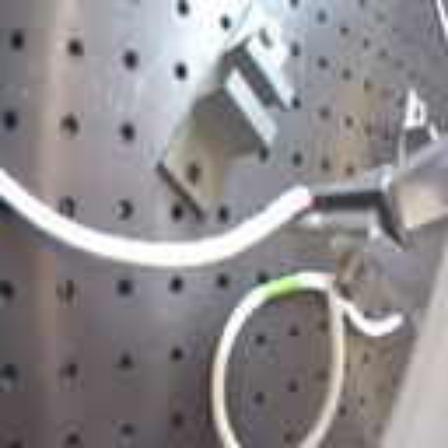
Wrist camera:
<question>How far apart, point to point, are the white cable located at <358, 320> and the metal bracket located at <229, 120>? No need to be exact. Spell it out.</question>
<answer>Thirteen centimetres.</answer>
